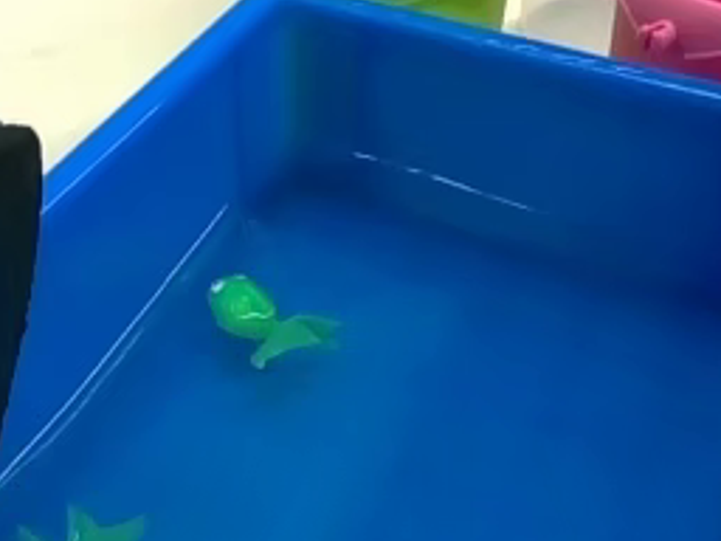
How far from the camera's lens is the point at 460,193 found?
0.333 m

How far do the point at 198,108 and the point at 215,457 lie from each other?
0.095 metres

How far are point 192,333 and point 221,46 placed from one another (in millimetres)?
80

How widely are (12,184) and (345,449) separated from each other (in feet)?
0.639

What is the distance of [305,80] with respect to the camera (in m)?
0.333

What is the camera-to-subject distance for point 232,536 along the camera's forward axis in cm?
25.0

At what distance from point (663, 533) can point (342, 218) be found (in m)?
0.140

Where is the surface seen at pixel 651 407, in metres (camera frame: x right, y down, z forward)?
(0.075, 0.035, 0.286)

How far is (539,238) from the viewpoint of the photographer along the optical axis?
0.330 meters

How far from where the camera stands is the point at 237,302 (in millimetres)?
304

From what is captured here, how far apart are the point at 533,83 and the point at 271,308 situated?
0.097 metres

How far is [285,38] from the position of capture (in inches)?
12.82

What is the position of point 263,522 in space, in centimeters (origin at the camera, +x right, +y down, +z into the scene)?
(-2.3, 5.8, 25.4)

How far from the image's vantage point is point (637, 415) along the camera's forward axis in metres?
0.284

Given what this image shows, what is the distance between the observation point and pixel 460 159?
0.329 metres

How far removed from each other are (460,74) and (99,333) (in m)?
0.125

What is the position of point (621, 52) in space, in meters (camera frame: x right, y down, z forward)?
(0.077, -0.066, 0.325)

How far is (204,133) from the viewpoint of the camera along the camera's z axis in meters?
0.305
